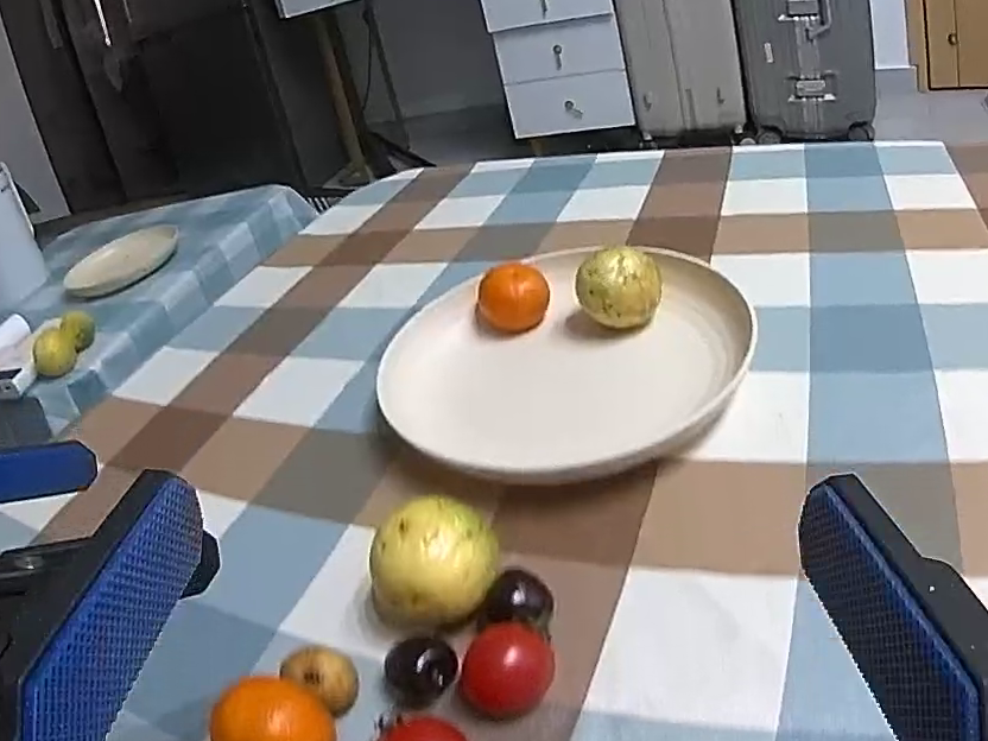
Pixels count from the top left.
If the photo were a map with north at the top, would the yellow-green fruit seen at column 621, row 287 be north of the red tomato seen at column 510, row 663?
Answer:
yes
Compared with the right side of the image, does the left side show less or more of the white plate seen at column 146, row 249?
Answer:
more
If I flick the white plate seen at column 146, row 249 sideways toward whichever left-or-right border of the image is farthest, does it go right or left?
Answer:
right
